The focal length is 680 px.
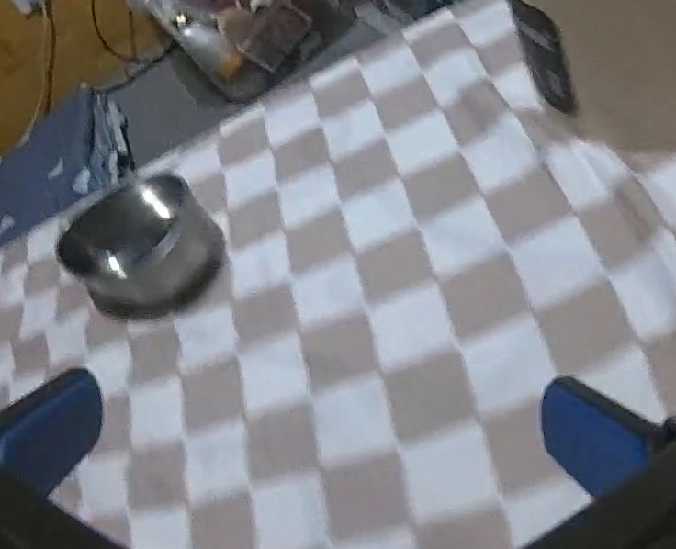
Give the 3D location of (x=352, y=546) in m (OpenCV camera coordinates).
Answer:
(0.006, 0.111, 0.263)

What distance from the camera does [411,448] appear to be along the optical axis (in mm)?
278

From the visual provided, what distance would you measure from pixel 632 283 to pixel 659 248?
0.02 metres

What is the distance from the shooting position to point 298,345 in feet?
1.10

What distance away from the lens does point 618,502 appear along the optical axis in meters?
0.07

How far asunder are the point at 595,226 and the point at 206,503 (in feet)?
0.72

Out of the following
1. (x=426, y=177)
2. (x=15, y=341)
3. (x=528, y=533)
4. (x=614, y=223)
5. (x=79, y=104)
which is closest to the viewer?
(x=528, y=533)

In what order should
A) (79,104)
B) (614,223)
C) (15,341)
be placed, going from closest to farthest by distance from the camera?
1. (614,223)
2. (15,341)
3. (79,104)

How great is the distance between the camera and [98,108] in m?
0.98

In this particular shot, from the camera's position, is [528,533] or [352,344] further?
[352,344]

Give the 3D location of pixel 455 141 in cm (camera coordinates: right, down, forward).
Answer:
(6.4, -7.2, 36.4)

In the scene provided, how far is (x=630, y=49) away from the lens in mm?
268

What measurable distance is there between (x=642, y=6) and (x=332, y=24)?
24.04 inches

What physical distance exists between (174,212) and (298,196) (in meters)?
0.08

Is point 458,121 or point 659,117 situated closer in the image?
point 659,117

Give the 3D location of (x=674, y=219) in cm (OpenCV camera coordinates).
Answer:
(15.1, -2.3, 28.1)

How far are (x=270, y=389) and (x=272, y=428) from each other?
21mm

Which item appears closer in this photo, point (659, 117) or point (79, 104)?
point (659, 117)

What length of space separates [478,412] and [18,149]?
1.02 metres

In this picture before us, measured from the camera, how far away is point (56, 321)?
1.436 feet

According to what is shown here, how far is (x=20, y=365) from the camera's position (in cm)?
43.0

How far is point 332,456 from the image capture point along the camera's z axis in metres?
0.29

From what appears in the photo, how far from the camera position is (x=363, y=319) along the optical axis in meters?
0.33
